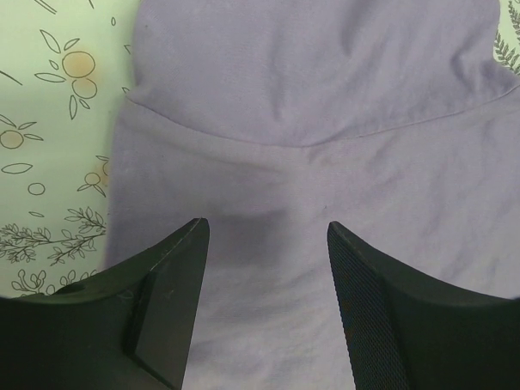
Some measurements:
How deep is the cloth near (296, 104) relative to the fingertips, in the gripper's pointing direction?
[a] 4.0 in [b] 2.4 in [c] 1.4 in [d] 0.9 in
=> [b]
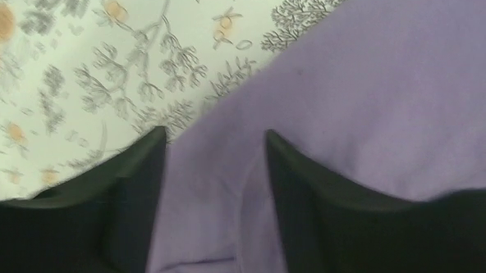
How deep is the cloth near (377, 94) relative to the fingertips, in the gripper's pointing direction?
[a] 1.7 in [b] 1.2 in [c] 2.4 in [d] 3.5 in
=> [b]
